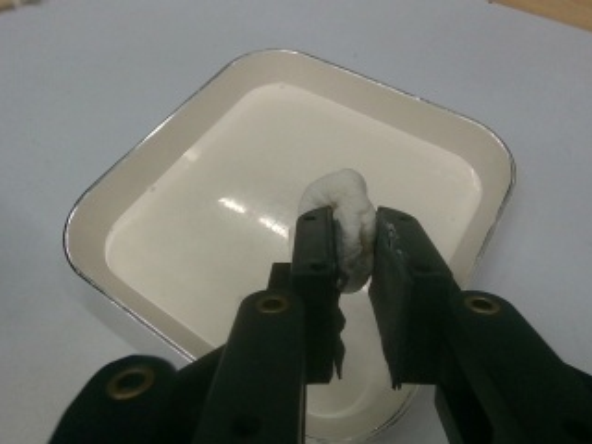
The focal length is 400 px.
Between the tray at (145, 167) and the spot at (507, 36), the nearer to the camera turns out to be the tray at (145, 167).
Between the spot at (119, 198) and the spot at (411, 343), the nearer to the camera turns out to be the spot at (411, 343).
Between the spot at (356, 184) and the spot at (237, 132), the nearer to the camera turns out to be the spot at (356, 184).
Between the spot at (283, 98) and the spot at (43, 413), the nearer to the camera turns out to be the spot at (43, 413).
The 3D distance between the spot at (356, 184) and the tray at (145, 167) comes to 4.4 in.
